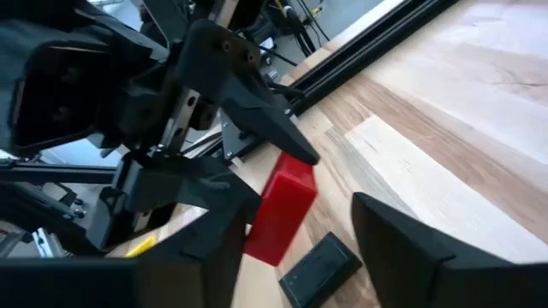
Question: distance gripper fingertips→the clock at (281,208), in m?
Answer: 0.011 metres

